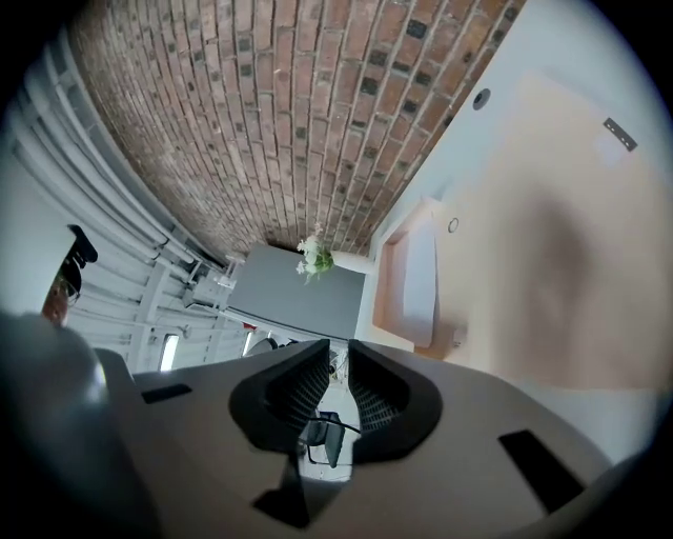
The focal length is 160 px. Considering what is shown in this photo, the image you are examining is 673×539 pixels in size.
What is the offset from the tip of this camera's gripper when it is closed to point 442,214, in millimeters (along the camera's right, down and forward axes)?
(227, -163, 186)

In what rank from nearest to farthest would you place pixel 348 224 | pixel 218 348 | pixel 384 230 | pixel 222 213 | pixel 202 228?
pixel 384 230, pixel 348 224, pixel 222 213, pixel 202 228, pixel 218 348

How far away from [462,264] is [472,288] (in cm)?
4.7

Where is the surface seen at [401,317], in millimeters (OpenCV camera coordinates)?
(150, 122, 355)

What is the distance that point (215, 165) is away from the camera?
0.573 m

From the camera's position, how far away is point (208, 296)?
2.085 metres

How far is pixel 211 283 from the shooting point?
6.933 feet

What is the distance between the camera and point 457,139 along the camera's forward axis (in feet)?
0.838

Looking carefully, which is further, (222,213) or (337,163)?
(222,213)

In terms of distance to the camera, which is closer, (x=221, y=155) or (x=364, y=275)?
(x=221, y=155)

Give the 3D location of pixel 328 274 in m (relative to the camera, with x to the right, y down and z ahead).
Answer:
(-0.066, 0.057, 1.121)

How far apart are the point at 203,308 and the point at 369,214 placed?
2.864m

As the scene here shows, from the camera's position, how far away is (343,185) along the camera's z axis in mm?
598

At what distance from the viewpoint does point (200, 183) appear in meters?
0.692

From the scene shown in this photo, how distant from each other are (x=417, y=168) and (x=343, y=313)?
88.4 cm

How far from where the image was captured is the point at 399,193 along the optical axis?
0.565 meters

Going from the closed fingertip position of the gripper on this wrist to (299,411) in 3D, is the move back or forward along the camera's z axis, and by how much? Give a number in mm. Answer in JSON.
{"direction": "back", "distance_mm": 35}

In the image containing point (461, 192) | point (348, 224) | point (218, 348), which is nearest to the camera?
point (461, 192)

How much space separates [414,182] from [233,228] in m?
1.272

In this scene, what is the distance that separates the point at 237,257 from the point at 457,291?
1934 millimetres

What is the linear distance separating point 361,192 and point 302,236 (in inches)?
21.30

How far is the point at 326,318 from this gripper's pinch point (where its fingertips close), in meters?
0.927

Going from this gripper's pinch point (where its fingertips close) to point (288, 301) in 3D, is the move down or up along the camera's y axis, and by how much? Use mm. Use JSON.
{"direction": "down", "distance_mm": 174}

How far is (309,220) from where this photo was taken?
85.5 centimetres

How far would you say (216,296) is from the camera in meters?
2.277

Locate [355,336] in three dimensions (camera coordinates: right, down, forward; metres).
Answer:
(0.079, 0.307, 0.660)

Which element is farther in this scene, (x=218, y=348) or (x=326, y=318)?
(x=218, y=348)
